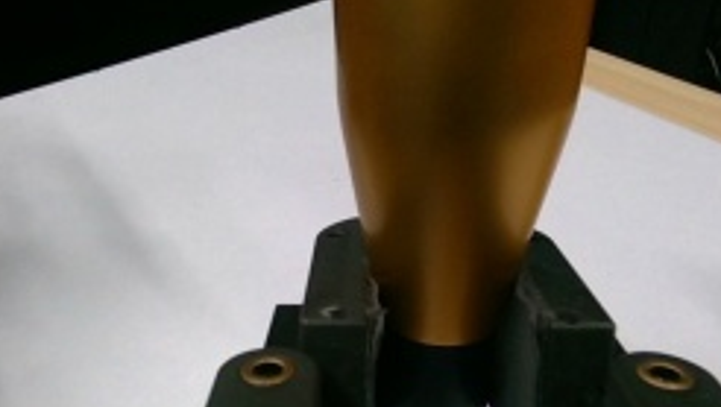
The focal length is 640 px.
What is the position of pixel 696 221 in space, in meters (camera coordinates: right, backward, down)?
(0.168, -0.316, 0.009)

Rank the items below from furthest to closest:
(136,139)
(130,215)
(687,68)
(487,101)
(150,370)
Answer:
(687,68) > (136,139) > (130,215) > (150,370) > (487,101)

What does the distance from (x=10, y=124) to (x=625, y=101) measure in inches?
16.79

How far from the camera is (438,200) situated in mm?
70

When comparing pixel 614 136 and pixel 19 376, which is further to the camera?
pixel 614 136

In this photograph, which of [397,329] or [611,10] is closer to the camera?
[397,329]

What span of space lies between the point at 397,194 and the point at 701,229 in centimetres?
28.9

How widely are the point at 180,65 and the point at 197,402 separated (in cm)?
32.2

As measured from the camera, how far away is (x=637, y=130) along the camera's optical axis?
387 mm

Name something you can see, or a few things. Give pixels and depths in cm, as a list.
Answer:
- brush [464,136]: 6.6 cm

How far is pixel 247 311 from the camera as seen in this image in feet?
0.930

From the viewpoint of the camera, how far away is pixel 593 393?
0.233ft

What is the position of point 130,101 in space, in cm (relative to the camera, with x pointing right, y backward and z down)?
(-16.3, -45.4, -7.2)

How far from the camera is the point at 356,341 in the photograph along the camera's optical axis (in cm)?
7.1

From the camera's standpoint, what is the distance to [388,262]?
3.10 inches

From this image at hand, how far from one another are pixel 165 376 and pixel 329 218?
0.117 m

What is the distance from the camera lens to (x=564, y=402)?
72 millimetres

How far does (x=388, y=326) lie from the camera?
84 mm
